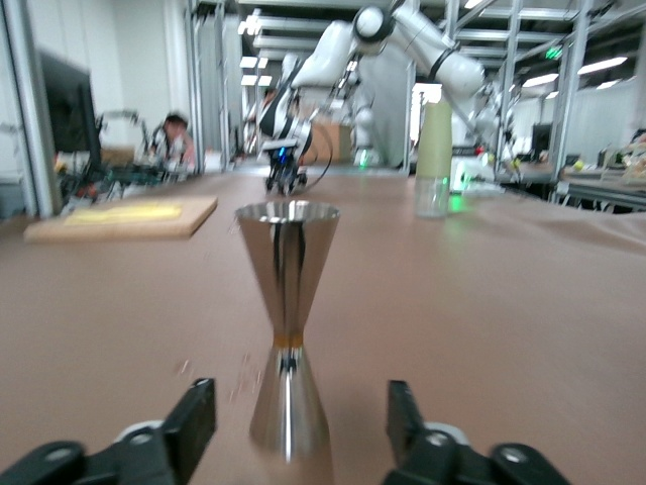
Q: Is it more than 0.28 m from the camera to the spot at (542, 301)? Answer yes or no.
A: Yes.
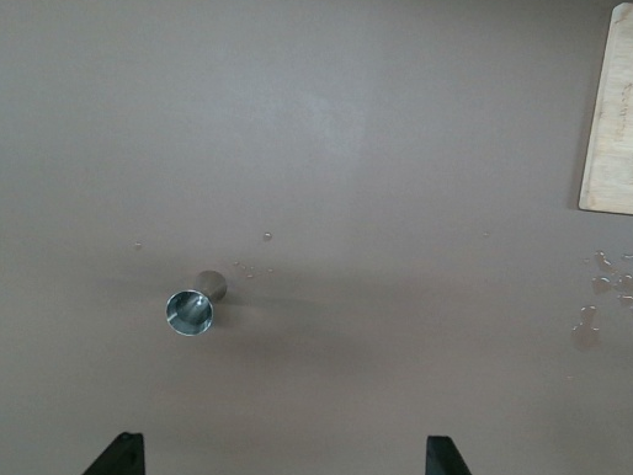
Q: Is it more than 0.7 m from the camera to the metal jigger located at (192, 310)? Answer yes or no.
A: No.
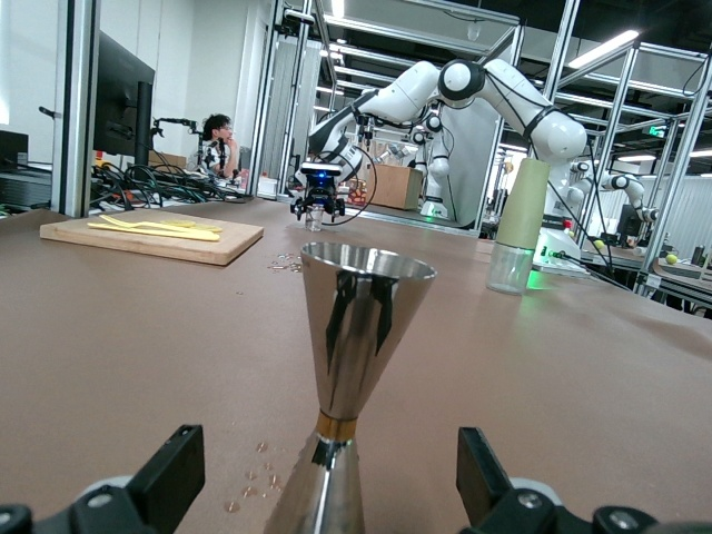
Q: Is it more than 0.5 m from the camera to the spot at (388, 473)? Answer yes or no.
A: No.
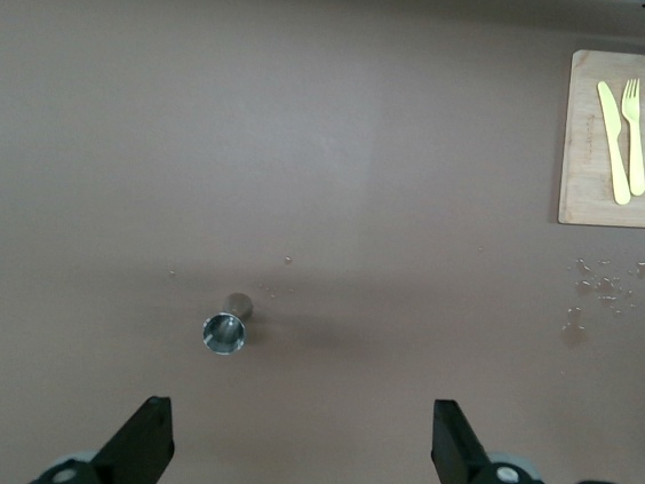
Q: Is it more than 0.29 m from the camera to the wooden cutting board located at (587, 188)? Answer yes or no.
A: Yes.
